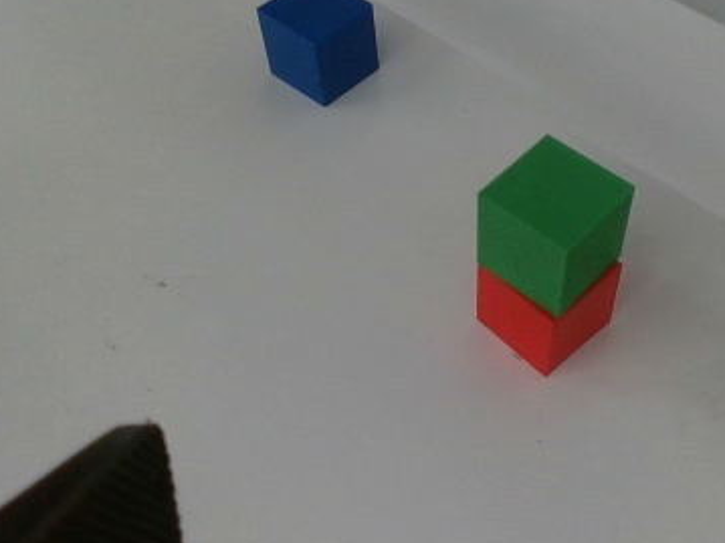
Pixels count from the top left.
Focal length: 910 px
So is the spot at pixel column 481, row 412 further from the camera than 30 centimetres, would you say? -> yes
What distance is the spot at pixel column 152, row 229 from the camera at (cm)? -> 51.5
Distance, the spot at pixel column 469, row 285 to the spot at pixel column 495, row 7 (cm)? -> 23.4
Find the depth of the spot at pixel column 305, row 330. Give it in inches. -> 18.5
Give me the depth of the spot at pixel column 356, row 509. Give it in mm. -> 410
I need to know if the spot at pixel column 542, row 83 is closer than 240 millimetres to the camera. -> no
